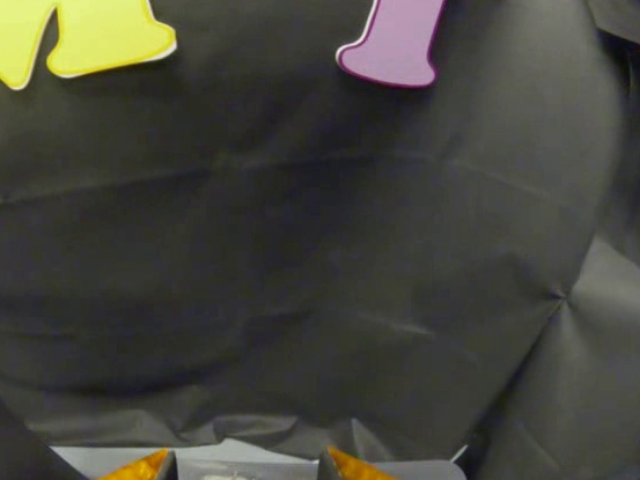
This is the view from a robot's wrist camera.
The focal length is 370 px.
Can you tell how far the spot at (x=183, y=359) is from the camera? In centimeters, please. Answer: 63.6 cm
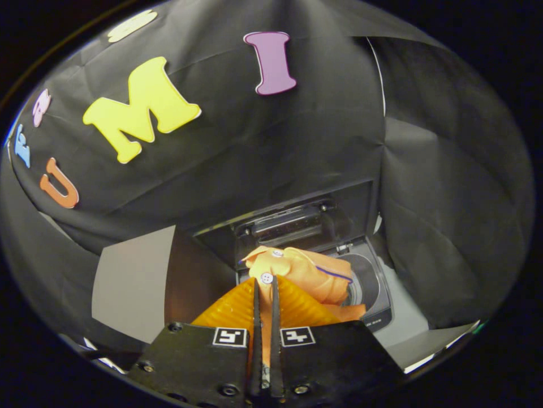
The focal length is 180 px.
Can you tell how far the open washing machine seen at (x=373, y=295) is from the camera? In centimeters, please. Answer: 33.2 cm
